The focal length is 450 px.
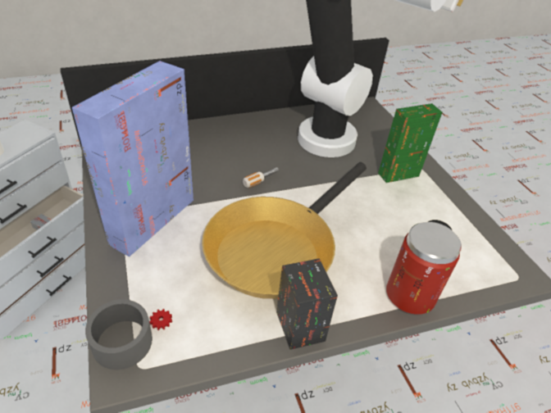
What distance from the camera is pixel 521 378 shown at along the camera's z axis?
5.342 ft

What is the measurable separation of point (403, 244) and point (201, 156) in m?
0.54

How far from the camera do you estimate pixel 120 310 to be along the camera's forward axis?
70.2 cm

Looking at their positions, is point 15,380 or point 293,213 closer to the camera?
point 293,213

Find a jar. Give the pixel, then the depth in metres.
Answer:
(423, 267), 0.696 metres

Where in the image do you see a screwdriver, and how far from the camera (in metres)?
(257,178), 0.986 metres

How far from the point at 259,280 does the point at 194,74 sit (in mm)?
578

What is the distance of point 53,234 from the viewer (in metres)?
1.61

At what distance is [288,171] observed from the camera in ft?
3.42

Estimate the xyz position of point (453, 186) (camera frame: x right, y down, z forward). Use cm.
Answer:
(40.0, -4.5, 104.3)

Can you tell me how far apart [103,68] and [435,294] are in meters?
0.85

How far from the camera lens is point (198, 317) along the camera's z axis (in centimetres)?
73.9

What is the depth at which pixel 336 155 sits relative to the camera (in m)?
1.09

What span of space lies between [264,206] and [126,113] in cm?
34.2

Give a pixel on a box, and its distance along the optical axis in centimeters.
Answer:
(138, 153), 72.9 centimeters

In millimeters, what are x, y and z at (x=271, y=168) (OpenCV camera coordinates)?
(-9, -88, 1049)

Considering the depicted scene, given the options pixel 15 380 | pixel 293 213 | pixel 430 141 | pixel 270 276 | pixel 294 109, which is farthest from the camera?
pixel 15 380

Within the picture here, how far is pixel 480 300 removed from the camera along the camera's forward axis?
31.89 inches

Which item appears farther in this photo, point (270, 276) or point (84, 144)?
point (270, 276)

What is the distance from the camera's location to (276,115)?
4.003 ft
